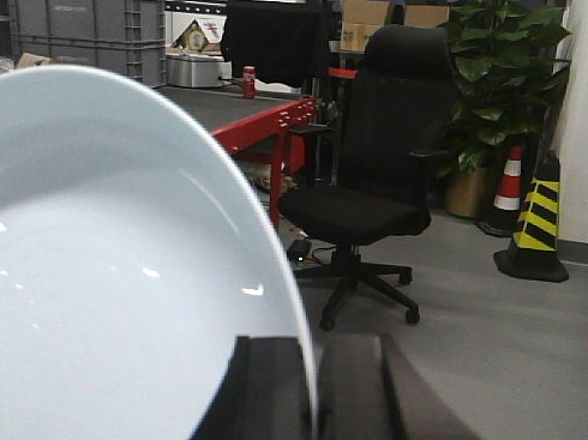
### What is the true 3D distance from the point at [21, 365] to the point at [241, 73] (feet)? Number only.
9.0

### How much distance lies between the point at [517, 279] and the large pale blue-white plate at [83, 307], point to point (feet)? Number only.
9.2

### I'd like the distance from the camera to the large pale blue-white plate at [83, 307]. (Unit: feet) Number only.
0.6

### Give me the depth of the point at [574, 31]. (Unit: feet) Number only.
10.3

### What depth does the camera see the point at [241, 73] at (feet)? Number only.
9.2

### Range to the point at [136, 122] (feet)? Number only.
0.5

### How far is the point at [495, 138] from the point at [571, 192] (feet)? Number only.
1.5

